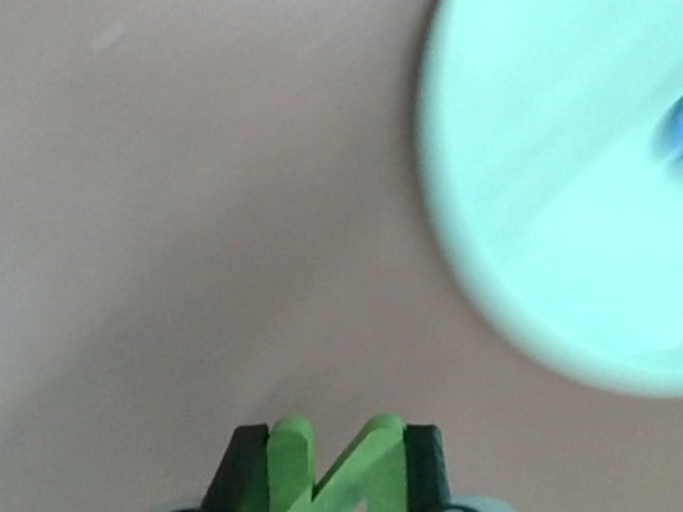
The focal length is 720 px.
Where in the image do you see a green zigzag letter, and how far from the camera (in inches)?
325,488, 6.0 inches
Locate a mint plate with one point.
565,310
